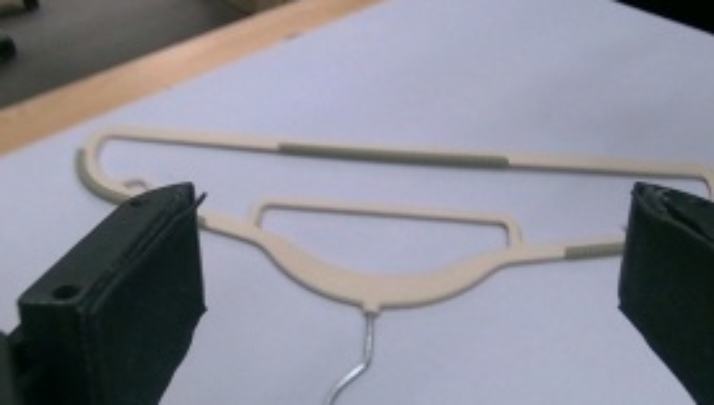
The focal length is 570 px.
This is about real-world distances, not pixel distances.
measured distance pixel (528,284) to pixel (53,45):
72 inches.
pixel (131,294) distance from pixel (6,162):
14 inches.
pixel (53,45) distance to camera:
68 inches.
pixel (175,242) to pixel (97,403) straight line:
1 inch.
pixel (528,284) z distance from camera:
12 inches.
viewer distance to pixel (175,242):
3 inches.
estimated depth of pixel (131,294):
3 inches.
